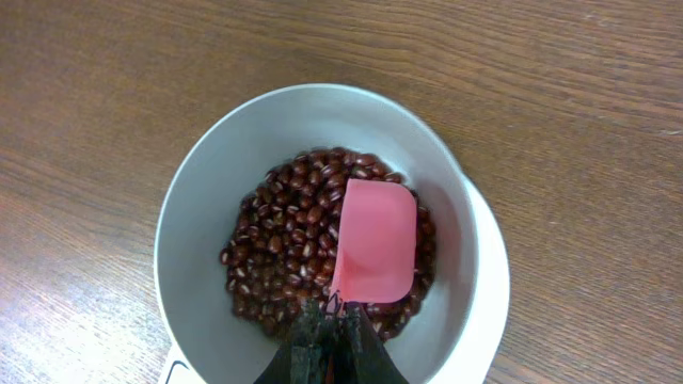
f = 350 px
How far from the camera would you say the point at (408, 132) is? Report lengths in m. 0.126 metres
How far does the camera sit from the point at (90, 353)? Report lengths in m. 0.237 metres
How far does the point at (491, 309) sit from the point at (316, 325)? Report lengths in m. 0.106 metres
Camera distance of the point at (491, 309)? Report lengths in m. 0.152 metres
